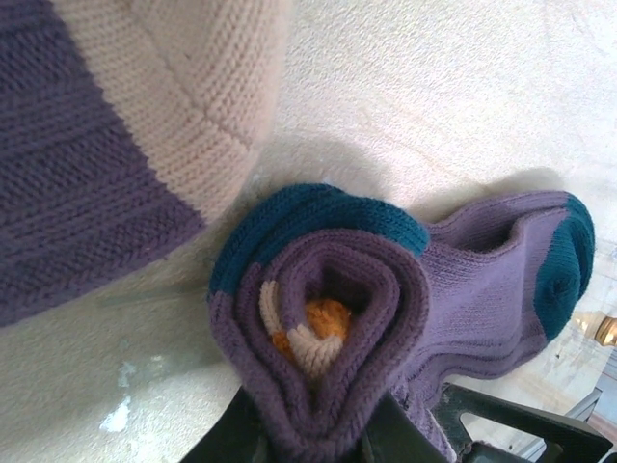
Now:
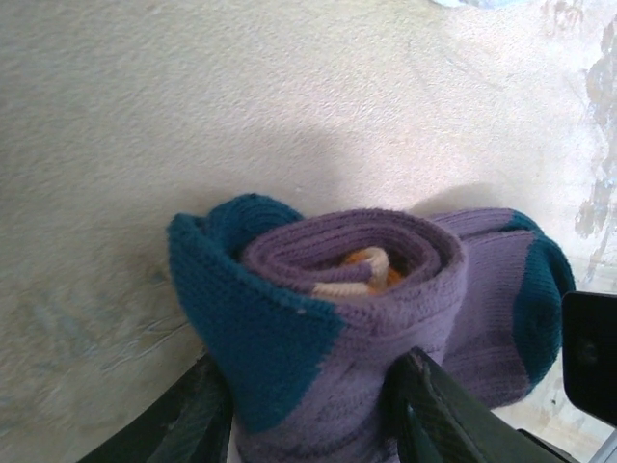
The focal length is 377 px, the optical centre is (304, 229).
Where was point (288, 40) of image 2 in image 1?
out of view
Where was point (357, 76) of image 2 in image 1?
[501, 24]
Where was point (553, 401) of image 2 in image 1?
[557, 356]
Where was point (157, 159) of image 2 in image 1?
[350, 75]
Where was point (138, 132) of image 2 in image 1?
[343, 47]
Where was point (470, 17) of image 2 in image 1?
out of view
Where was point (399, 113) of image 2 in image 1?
[522, 65]
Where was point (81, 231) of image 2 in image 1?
[289, 128]
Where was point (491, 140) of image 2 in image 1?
[581, 105]
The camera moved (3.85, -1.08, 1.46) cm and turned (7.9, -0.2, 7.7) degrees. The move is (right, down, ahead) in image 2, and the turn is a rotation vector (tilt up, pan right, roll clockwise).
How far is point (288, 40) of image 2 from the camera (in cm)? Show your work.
In image 1: out of view, so can't triangulate
Depth ≈ 9.4 cm
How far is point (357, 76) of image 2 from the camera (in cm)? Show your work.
In image 1: (501, 24)
Lens distortion: small
With the camera's turn undone = (501, 24) rotated by (-7.9, 0.2, -7.7) degrees = (466, 64)
Disparity in x = 466 - 357 = 109 px
Pixels from centre = 466 - 304 = 162 px
Depth = (focal length * move right - pixels from centre * move ahead) / disparity = (377 * 3.85 - 162 * 1.46) / 109 = (1451.45 - 236.52) / 109 = 1214.93 / 109 = 11.1 cm
